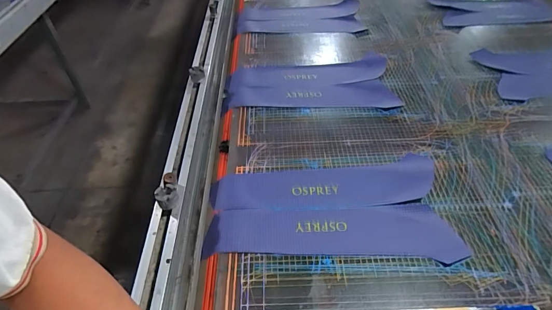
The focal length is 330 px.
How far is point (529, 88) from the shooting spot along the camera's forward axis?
0.870 m

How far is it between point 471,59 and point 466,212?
0.586 meters

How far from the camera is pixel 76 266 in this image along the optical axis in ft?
1.099

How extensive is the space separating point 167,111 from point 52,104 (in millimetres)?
761

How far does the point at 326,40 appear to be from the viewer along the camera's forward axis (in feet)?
3.529

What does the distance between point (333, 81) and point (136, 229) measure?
44.45 inches

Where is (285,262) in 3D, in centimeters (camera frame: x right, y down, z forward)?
(1.6, 18.1, 56.2)

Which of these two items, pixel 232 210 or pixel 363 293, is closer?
pixel 363 293

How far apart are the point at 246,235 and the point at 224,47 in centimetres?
69.8

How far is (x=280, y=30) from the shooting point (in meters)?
1.146

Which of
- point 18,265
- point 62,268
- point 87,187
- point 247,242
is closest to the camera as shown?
point 18,265

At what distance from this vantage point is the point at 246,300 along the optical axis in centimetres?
51.8

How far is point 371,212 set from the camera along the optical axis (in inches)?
24.51

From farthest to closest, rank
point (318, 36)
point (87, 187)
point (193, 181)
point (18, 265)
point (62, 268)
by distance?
point (87, 187)
point (318, 36)
point (193, 181)
point (62, 268)
point (18, 265)

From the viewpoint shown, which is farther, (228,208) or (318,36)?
(318,36)

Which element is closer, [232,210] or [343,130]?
[232,210]

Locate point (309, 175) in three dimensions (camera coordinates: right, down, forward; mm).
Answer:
(70, 42, 689)

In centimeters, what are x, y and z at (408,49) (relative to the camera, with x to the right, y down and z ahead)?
(40.7, -32.4, 102.4)

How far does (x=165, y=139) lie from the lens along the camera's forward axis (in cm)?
196.4

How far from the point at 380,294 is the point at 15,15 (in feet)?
5.105

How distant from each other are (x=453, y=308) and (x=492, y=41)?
36.60 inches

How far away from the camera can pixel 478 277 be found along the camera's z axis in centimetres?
53.9

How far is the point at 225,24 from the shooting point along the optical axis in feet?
3.930
